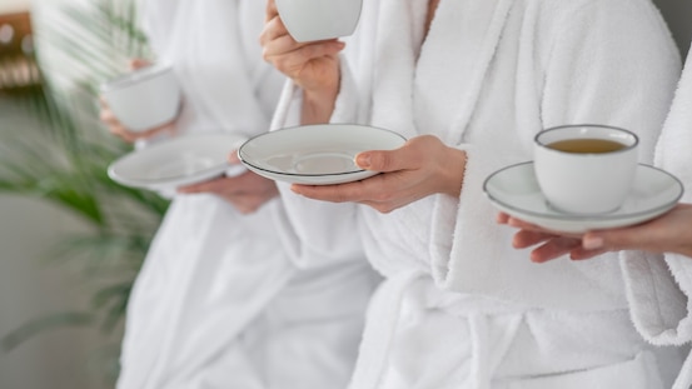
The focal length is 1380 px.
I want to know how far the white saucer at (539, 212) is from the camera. Approximately 1.07 m
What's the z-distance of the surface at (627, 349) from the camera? Approximately 1.36 m
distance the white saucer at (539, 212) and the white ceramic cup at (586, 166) Approximately 0.05 m
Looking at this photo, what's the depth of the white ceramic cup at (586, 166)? Approximately 1.04 m
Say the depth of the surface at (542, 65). Approximately 1.34 m
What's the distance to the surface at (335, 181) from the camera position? Approximately 1.21 m
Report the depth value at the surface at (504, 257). Approximately 1.33 m
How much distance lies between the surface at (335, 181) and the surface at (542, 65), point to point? Approximately 0.26 m
